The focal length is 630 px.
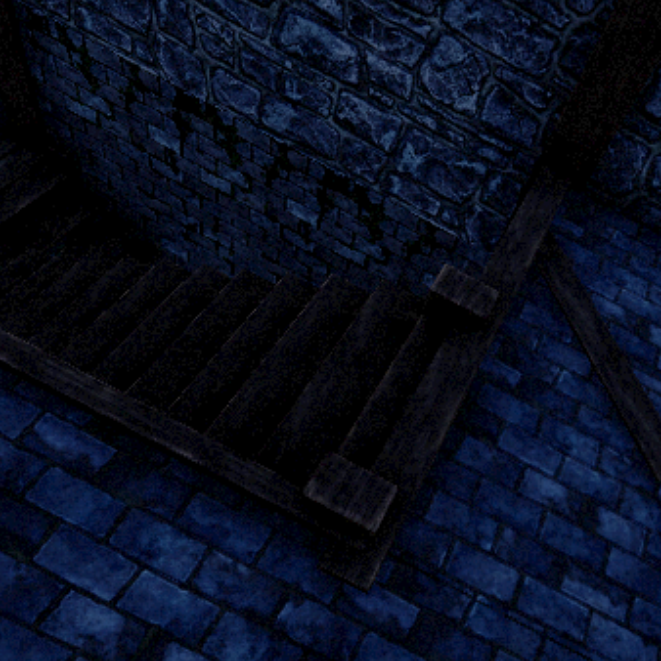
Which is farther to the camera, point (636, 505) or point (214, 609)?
point (636, 505)

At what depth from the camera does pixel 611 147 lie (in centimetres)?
435

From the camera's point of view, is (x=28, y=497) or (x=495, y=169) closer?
(x=28, y=497)

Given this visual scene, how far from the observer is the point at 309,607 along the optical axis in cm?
259

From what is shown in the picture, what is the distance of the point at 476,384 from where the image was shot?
134 inches

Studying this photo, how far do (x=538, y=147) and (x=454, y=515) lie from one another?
3.02 metres

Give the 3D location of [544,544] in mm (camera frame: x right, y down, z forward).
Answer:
(1065, 1063, 2868)

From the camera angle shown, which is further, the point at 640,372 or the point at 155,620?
the point at 640,372

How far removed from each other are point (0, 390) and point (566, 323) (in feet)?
9.88

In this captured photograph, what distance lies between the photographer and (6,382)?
307 cm

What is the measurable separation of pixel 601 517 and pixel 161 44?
524 centimetres

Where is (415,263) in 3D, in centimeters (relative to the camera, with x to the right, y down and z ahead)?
(87, -63, 607)

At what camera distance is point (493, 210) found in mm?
5218

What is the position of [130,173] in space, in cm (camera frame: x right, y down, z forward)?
(-200, -160, 736)

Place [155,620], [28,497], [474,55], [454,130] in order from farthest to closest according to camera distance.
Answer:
1. [454,130]
2. [474,55]
3. [28,497]
4. [155,620]

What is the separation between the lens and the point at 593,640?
260cm

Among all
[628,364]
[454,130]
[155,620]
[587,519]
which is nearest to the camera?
[155,620]

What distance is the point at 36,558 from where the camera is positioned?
8.59ft

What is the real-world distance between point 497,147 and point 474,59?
25.4 inches

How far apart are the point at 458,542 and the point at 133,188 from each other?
233 inches

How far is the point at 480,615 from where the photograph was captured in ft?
8.63

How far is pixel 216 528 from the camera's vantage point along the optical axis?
2.76 m

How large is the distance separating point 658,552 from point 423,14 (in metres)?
3.82
